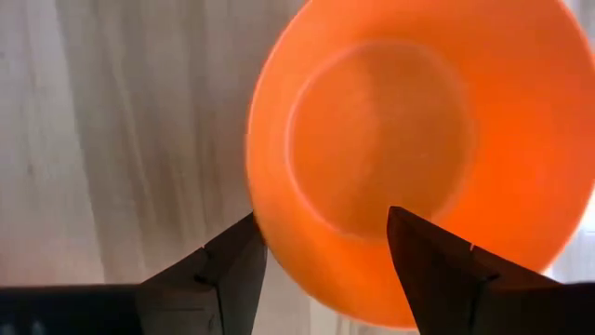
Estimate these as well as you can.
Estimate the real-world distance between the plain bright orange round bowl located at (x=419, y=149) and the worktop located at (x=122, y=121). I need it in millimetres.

129 millimetres

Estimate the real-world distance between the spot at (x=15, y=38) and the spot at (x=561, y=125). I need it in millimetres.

205 millimetres

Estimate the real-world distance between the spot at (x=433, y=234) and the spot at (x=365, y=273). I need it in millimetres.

49 millimetres

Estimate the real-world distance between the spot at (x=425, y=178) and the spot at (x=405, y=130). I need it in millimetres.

25 millimetres

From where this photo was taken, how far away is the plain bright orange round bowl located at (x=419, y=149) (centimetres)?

13.9 centimetres

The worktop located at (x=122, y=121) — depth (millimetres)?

121 millimetres

